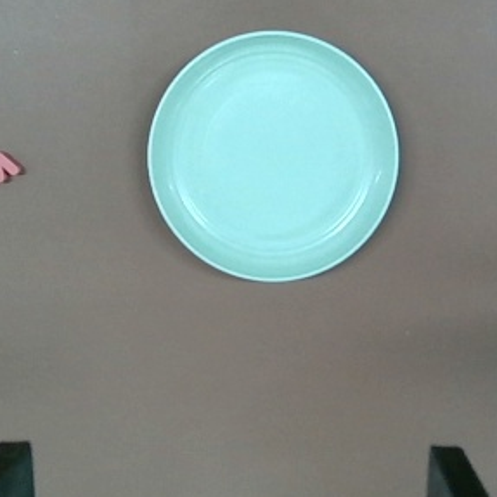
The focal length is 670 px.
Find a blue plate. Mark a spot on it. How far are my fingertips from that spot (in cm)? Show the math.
Where the fingertips would meet: pixel (237, 461), depth ≈ 16.4 cm
Blue plate: pixel (274, 149), depth ≈ 55.1 cm
Ahead = object depth − fingertip depth = 55.1 − 16.4 = 38.7 cm
Right of the fingertips ≈ 0.5 cm
Down from the fingertips ≈ -11.5 cm
Distance = √(ahead² + right² + down²) = √(38.7² + 0.5² + (-11.5)²) = 40.4 cm
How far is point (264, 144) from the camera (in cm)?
55.0
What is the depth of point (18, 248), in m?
0.567
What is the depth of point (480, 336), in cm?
58.5
